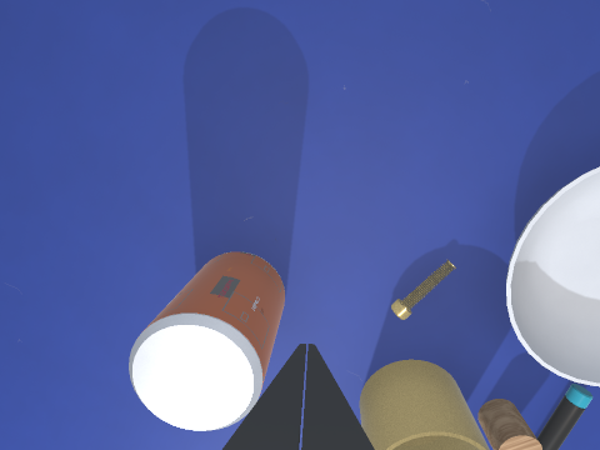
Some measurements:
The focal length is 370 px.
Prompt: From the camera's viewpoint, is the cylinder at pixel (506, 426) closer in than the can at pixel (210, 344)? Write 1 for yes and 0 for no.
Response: 0

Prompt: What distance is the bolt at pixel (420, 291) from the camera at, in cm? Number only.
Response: 28.2

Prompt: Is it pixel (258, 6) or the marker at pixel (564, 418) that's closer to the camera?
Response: pixel (258, 6)

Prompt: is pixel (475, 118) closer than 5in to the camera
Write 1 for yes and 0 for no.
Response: 0

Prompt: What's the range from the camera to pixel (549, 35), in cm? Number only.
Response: 24.0

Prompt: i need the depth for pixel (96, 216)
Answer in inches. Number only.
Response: 11.8

